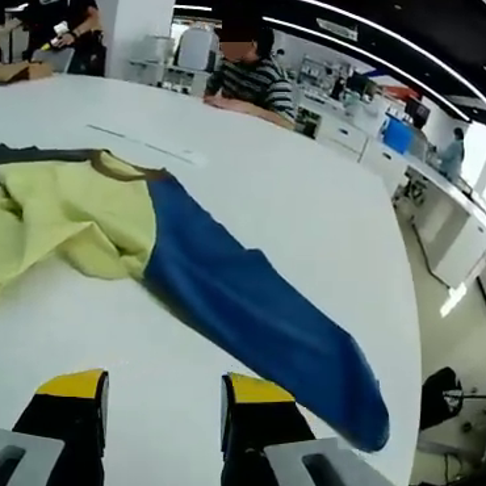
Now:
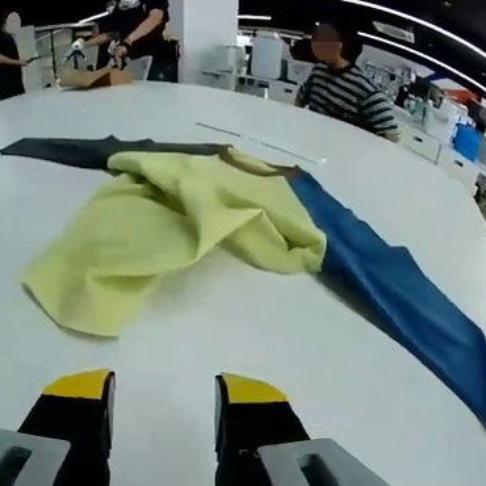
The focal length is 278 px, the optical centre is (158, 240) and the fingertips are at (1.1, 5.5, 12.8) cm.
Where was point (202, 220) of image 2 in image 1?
[30, 235]
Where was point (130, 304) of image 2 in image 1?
out of view
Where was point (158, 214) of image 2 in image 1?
[11, 227]
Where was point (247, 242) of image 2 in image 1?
[79, 251]
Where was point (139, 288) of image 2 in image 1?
out of view
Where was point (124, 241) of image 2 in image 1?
out of view
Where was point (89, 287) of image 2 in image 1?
out of view
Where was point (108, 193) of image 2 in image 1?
out of view
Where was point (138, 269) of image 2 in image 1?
out of view
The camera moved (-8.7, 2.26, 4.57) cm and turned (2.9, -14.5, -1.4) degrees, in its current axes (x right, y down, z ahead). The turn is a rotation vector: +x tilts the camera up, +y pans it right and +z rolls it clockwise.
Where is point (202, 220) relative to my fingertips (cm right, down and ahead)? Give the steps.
Same point in image 1: (30, 235)
Lens distortion: too large to triangulate
Depth by eye ≈ 21.1 cm
Right of the camera = (x - centre x) * depth / focal length = (202 - 158) * 21.1 / 278 = 3.3 cm
Down from the camera = (y - centre y) * depth / focal length = (220 - 240) * 21.1 / 278 = -1.5 cm
From the fingertips = (right, down, depth) - fingertips = (3.3, -1.5, 21.1) - (1.1, 5.5, 12.8) = (2.2, -7.0, 8.3) cm
Is that point where the fingertips would close? no
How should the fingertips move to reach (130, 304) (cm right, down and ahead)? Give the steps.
Same point in image 1: out of view, so can't triangulate
Depth by eye ≈ 18.4 cm
Right of the camera = (x - centre x) * depth / focal length = (130 - 158) * 18.4 / 278 = -1.9 cm
Down from the camera = (y - centre y) * depth / focal length = (304 - 240) * 18.4 / 278 = 4.2 cm
From the fingertips = (right, down, depth) - fingertips = (-1.9, 4.2, 18.4) - (1.1, 5.5, 12.8) = (-3.0, -1.3, 5.6) cm
Is that point where the fingertips would close? no
